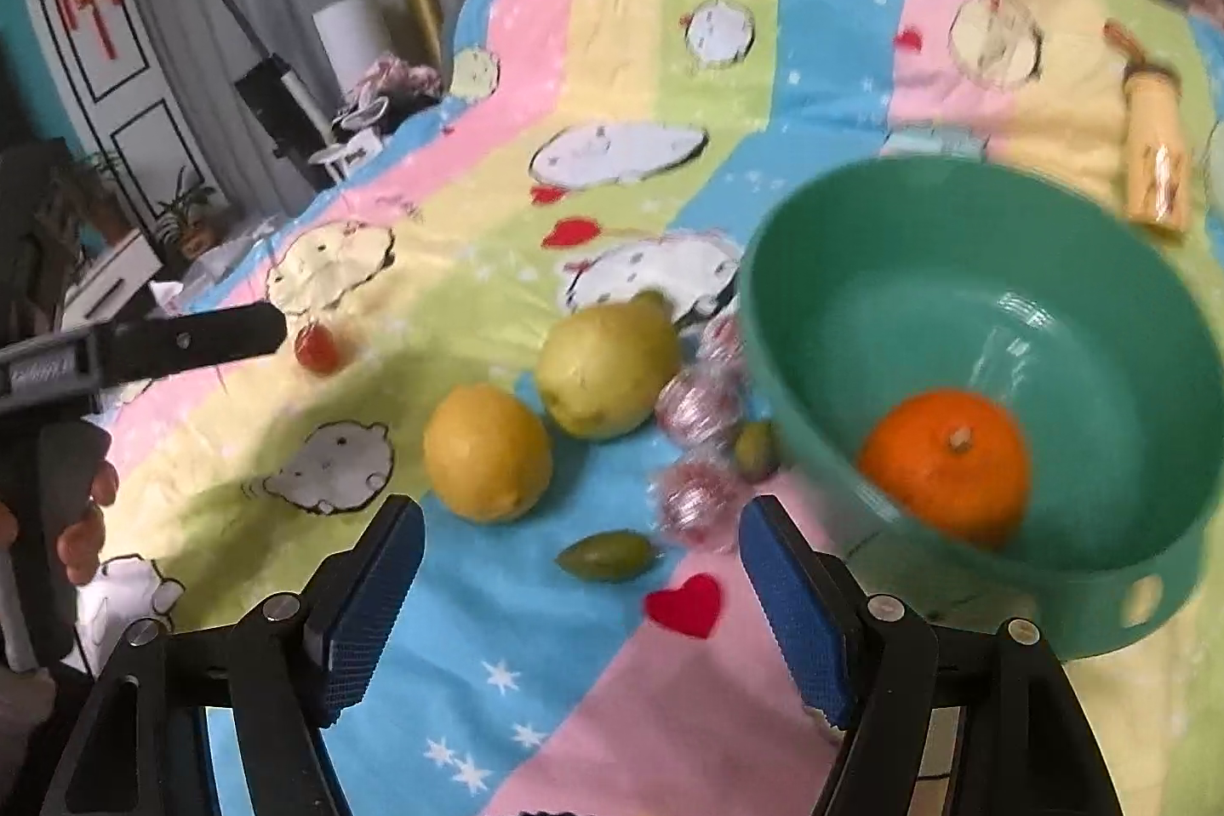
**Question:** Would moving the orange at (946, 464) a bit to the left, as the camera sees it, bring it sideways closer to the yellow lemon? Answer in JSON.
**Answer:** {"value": "yes"}

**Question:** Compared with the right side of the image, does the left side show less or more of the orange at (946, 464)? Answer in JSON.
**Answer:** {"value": "less"}

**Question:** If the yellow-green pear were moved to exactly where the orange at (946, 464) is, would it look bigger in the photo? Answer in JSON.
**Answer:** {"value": "yes"}

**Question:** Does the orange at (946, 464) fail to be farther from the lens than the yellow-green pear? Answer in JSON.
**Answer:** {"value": "yes"}

